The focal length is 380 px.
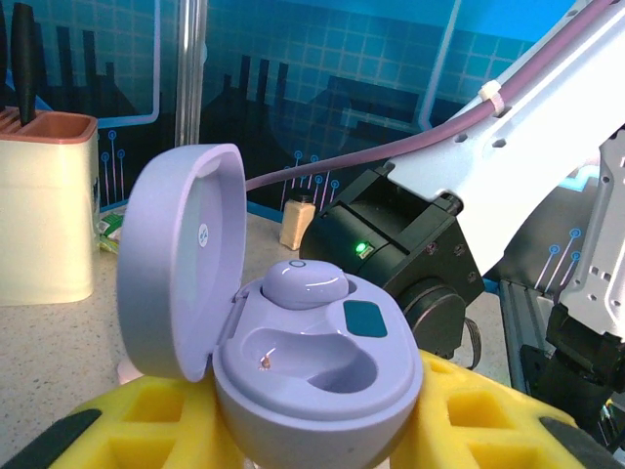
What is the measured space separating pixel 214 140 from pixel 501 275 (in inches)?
26.39

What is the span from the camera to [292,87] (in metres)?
0.759

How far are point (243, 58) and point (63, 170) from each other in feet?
1.646

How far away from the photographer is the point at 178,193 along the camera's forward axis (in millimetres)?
54

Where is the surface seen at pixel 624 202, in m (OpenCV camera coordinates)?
(0.245, -0.025, 0.296)

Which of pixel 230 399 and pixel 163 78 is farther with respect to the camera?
pixel 163 78

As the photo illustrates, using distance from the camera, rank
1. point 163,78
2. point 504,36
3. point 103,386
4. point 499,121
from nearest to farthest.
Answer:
1. point 499,121
2. point 103,386
3. point 504,36
4. point 163,78

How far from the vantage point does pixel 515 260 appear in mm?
705

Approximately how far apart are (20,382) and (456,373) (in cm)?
42.3

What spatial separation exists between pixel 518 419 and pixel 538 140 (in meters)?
0.153

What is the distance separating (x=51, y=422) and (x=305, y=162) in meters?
0.609

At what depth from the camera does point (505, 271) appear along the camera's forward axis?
718mm

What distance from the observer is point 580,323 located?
387 mm

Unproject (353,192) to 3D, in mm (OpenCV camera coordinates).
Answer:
(22, -22, 202)

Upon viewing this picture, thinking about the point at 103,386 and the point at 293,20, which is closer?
the point at 103,386

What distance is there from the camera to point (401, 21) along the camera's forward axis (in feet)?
2.130

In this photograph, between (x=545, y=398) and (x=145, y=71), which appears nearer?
(x=545, y=398)

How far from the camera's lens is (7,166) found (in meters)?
0.366

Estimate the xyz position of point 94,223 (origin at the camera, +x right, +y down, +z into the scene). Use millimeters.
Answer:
(-265, -13, 458)

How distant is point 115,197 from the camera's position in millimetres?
761

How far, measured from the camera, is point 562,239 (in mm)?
663

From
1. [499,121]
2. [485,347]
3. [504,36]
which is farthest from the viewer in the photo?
[504,36]

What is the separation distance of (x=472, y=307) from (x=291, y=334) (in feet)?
2.005
